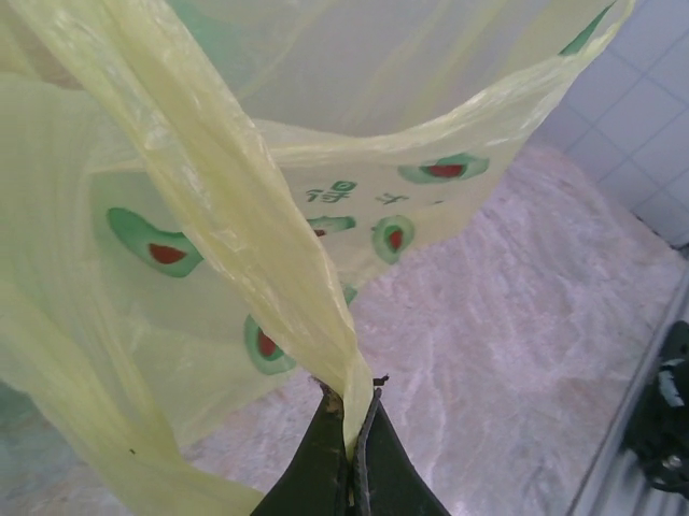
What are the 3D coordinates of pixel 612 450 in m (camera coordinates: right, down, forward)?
(0.229, 0.163, 0.355)

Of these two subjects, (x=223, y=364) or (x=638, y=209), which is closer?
(x=223, y=364)

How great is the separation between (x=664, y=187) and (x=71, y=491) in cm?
76.3

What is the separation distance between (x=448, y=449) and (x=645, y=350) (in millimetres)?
274

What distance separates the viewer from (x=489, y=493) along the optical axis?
0.986ft

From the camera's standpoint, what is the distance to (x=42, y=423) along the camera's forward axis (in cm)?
24.0

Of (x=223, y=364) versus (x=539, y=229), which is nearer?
(x=223, y=364)

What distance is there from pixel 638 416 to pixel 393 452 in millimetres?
424

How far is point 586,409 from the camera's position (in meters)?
0.370

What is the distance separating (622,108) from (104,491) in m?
0.739

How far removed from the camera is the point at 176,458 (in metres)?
0.245

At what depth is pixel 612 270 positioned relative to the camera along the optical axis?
1.619 ft

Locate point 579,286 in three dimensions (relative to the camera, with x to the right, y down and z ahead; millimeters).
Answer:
(258, 29, 458)

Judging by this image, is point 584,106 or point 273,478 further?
point 584,106

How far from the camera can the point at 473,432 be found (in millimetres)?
323

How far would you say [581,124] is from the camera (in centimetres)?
64.6

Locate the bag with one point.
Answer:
(247, 214)

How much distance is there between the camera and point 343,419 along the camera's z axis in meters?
0.074
